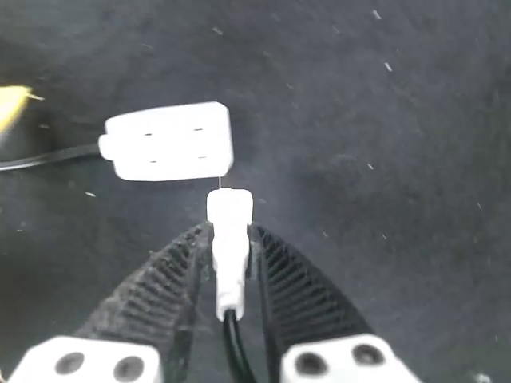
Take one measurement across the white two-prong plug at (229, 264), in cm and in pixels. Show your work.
Actual size ≈ 4.4 cm
Edge pixels: (229, 188), (229, 309)
Apparent size = 309 - 188 = 121 px
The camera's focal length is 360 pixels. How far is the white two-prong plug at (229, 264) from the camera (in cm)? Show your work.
Distance = focal length × actual size / apparent size = 360 × 4.4 / 121 = 13.1 cm
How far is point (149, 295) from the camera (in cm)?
9.4
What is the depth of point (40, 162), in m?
0.17
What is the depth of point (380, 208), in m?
0.18
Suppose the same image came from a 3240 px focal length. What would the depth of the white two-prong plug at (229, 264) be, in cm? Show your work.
Distance = focal length × actual size / apparent size = 3240 × 4.4 / 121 = 117.8 cm
